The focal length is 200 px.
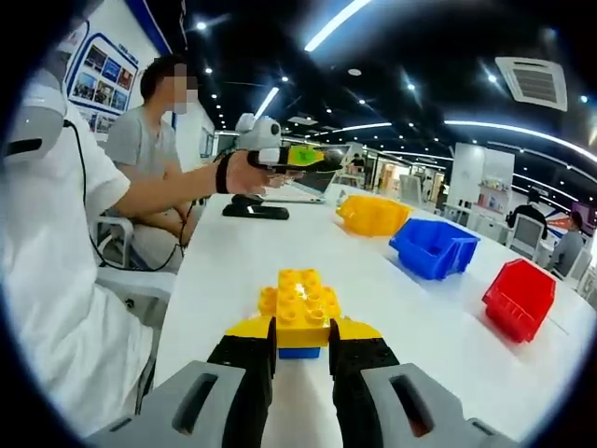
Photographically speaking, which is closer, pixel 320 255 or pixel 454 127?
pixel 320 255

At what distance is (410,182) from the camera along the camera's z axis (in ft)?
6.731

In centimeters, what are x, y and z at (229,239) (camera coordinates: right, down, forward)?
(-13.3, 2.4, 33.9)

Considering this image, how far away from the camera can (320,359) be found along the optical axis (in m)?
0.135

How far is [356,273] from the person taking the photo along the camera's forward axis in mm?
284

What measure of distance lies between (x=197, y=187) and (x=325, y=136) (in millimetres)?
5759

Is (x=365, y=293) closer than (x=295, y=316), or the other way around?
(x=295, y=316)

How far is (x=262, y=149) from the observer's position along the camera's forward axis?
0.285m

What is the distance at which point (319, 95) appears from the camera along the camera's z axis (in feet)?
12.049

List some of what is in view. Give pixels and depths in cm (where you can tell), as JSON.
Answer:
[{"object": "white table", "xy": [410, 327], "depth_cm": 17.3}, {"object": "blue block", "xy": [298, 351], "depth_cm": 12.9}, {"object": "grey shirt", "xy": [145, 149]}]

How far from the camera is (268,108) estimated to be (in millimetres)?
4685

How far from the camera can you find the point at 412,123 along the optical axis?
3.698 metres

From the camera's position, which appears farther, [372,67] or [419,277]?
[372,67]

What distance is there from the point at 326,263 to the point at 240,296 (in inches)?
5.89

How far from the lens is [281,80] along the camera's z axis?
3.192 m

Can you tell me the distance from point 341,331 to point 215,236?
31.3 centimetres

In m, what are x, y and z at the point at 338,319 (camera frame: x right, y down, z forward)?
(0.020, 0.054, 0.102)

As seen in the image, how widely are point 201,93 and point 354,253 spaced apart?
5.368 metres
